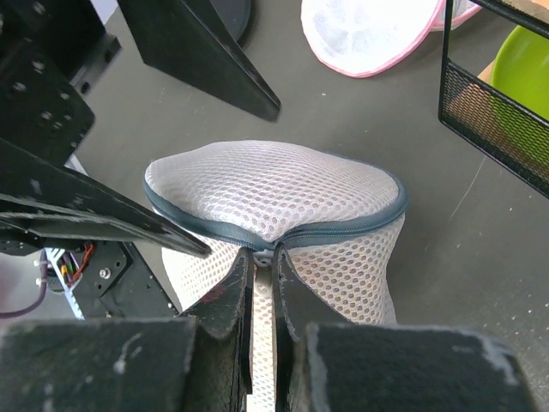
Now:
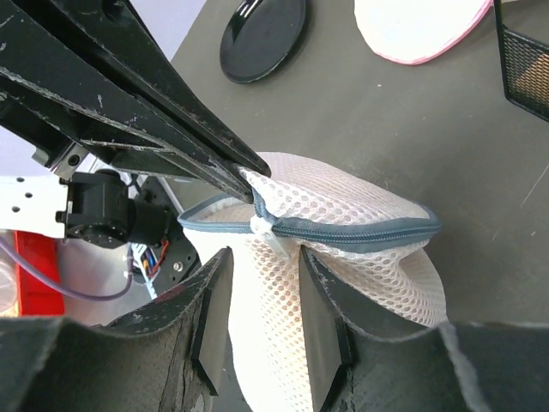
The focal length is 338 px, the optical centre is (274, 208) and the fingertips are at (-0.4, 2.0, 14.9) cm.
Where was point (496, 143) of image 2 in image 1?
[428, 160]
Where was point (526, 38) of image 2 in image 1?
[457, 67]
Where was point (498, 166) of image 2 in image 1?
[430, 181]
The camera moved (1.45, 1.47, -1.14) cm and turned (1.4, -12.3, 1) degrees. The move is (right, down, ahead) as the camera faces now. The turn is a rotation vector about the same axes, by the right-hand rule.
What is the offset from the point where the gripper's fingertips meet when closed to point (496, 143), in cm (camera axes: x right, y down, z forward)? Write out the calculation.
Same point in image 1: (428, 160)
Lens distortion: small
Corrected for the turn = (428, 160) rotated by (-1.4, 12.3, -1) degrees = (525, 159)
Disparity in x = 525 - 496 = 29 px
Pixels from centre = 525 - 274 = 251 px
Depth = (focal length * move right - pixels from centre * move ahead) / disparity = (338 * 1.45 - 251 * (-1.14)) / 29 = (490.1 - (-286.14)) / 29 = 776.24 / 29 = 26.8 cm
Right of the camera ≈ 17.9 cm
Down from the camera ≈ -5.2 cm
From the fingertips = (right, down, depth) - fingertips = (17.9, -5.2, 26.8) - (-0.4, 2.0, 14.9) = (18.3, -7.2, 11.9) cm
Between the fingers? no
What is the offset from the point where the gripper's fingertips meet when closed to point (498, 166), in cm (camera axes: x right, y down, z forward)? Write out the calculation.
Same point in image 1: (430, 181)
Lens distortion: small, but there's too little parallax to triangulate reliably
Depth ≈ 26.8 cm
Right of the camera ≈ 18.1 cm
Down from the camera ≈ -3.4 cm
From the fingertips = (right, down, depth) - fingertips = (18.1, -3.4, 26.8) - (-0.4, 2.0, 14.9) = (18.5, -5.4, 11.9) cm
Between the fingers? no
